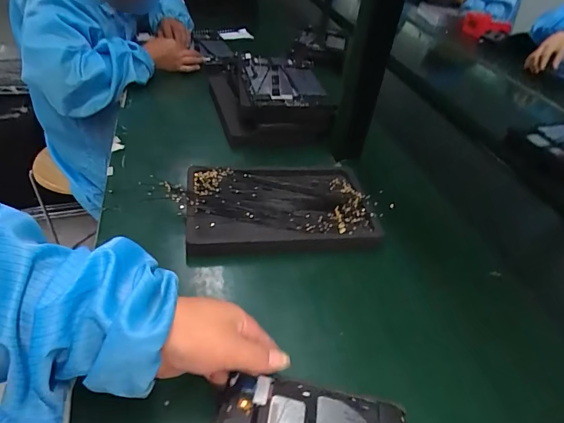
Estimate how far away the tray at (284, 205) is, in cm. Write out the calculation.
Endpoints: (185, 228), (378, 219)
Real span ≈ 25.9 cm
Apparent span = √((378 − 185)² + (228 − 219)²) = 193 px
Focal length ≈ 380 px
Depth = focal length × real span ÷ apparent span = 380 × 25.9 ÷ 193 = 51.0 cm
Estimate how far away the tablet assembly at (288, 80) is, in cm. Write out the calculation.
Endpoints: (237, 57), (328, 104)
Real span ≈ 18.7 cm
Apparent span = √((328 − 237)² + (104 − 57)²) = 102 px
Depth = focal length × real span ÷ apparent span = 380 × 18.7 ÷ 102 = 69.7 cm
